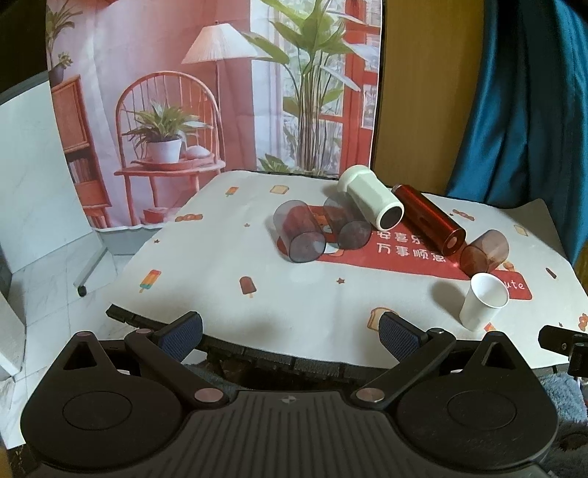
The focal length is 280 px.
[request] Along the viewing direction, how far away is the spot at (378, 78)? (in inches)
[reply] ~27.6 in
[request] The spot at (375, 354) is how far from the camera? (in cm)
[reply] ~31.6 cm
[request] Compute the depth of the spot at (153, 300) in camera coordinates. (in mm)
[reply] ~377 mm
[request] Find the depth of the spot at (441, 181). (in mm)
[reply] ~692 mm
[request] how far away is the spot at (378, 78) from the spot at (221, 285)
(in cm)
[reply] ~75.6 cm
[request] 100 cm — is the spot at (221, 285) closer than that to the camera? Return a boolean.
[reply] True
